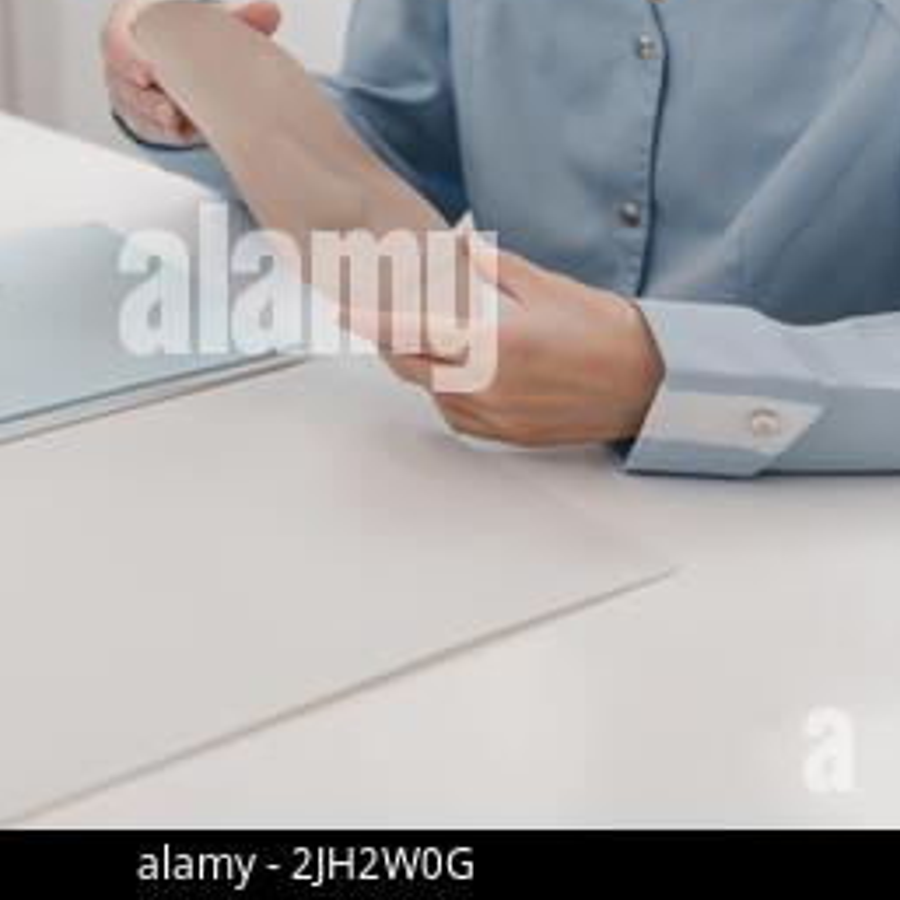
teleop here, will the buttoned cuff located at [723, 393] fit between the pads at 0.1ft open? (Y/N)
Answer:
N
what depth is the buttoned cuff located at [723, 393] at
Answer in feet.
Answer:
4.3ft
